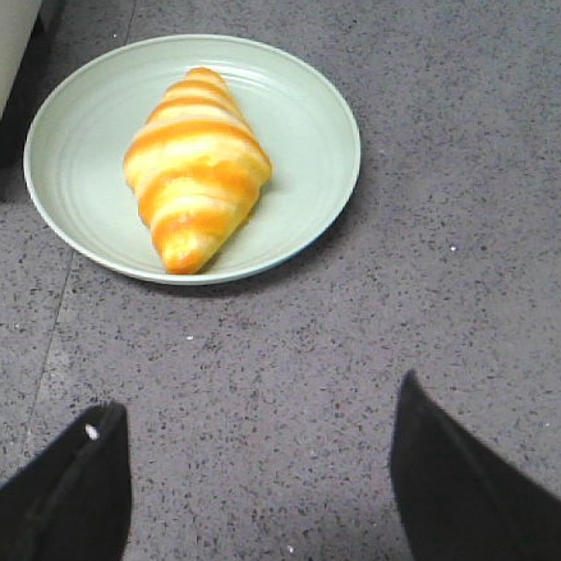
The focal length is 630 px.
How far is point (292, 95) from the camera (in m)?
0.41
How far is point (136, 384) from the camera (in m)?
0.32
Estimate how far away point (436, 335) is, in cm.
33.3
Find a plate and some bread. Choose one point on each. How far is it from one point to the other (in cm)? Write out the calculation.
Plate: at (86, 124), depth ≈ 40.1 cm
Bread: at (196, 162), depth ≈ 33.4 cm
Difference in the image plane ≈ 8.3 cm
Depth difference = 40.1 - 33.4 = 6.7 cm
Distance = √(difference in the image plane² + depth difference²) = √(8.3² + 6.7²) = 10.7 cm
